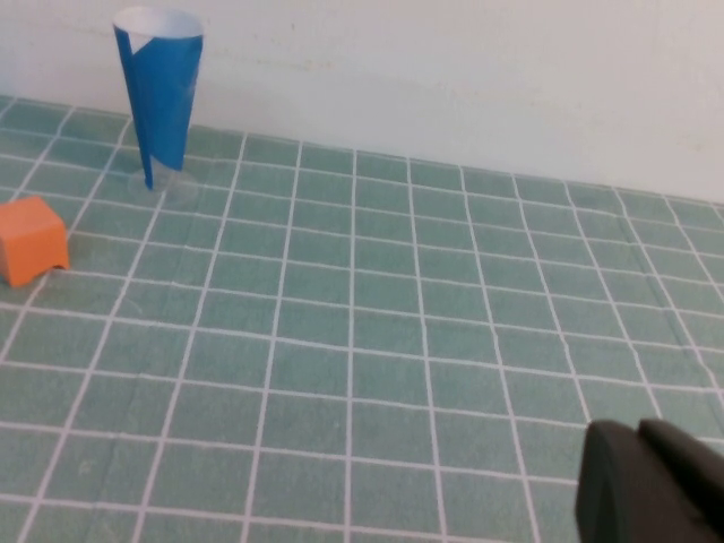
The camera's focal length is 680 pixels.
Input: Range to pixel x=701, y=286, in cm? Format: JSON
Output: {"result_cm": 56.5}
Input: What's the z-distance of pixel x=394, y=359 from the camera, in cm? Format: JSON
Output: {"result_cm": 44.2}
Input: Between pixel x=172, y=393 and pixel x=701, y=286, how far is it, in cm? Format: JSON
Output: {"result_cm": 43.0}
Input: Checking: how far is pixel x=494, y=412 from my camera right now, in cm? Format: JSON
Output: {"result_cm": 42.4}
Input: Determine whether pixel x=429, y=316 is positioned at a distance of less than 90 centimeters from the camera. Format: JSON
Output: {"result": true}
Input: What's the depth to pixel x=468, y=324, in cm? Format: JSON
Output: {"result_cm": 48.0}
